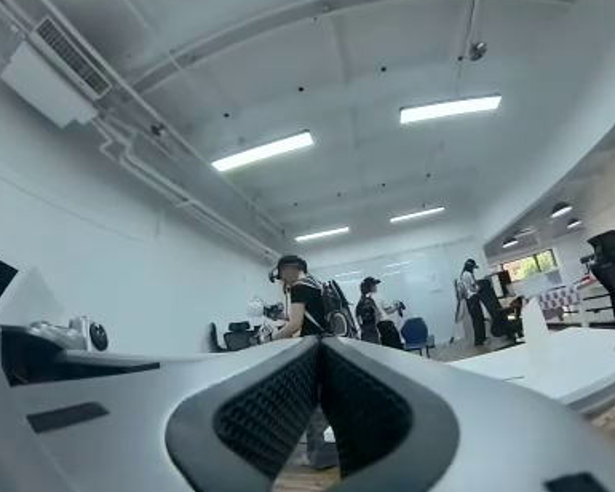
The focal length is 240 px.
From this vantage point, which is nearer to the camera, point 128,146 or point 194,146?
point 128,146

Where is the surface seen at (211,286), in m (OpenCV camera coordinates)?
(-1.702, 0.744, 4.182)

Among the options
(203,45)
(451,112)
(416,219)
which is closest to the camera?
(203,45)

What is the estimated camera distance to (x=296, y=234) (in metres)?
6.193

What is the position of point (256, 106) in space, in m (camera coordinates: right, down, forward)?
(-0.692, -1.801, 2.785)

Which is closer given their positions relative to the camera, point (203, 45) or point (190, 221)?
point (203, 45)

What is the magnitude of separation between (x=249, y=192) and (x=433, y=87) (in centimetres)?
383.8

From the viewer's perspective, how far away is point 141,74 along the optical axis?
177.5 centimetres

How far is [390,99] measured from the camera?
9.284 feet

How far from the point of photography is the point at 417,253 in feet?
18.426

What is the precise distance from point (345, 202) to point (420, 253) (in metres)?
2.263

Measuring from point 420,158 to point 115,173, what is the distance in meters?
5.056

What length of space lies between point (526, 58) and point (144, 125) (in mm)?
5061

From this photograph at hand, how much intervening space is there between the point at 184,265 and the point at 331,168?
3.072 meters

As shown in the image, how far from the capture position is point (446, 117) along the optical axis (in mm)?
3109

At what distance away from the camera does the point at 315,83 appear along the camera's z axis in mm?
2533

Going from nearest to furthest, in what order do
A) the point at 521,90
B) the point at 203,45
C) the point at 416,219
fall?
the point at 203,45
the point at 521,90
the point at 416,219

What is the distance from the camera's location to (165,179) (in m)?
2.701

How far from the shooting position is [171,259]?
3413 mm

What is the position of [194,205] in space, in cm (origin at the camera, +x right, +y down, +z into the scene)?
(-169.6, -57.6, 338.7)

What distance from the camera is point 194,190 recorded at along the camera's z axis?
12.358ft

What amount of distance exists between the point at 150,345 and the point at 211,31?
3603 millimetres

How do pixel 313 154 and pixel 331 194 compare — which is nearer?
pixel 313 154
